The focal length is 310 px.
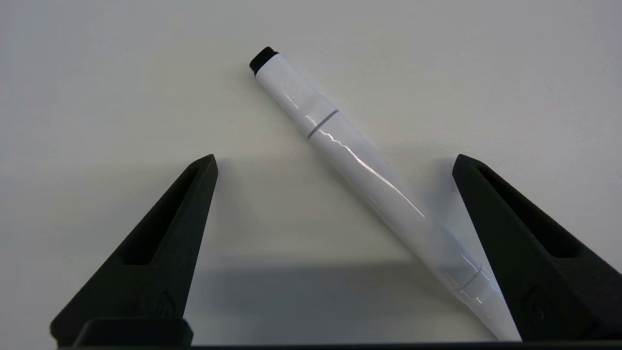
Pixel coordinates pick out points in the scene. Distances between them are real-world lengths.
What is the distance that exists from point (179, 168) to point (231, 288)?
0.06m

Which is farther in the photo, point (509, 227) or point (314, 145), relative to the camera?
point (314, 145)

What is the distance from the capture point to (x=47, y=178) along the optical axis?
0.451ft

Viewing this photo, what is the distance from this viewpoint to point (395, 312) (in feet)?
0.44

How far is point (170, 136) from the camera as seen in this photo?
0.14m

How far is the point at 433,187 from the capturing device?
0.14m

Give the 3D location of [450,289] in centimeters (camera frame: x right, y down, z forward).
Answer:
(5.4, 4.4, 12.5)

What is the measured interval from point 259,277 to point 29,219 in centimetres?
10.5

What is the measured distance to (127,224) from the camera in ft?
0.45

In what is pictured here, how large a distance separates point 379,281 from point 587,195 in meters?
0.10

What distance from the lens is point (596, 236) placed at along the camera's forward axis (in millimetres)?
133

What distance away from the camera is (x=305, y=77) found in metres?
0.14

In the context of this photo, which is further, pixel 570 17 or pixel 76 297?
pixel 570 17

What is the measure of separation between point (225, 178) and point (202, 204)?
3.2 centimetres

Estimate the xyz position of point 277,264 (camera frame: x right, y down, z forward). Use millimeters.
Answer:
(-17, 37, 135)

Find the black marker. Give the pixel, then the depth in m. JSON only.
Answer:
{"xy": [360, 170], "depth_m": 0.122}

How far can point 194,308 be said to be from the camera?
0.14 metres

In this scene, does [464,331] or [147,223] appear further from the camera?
[464,331]
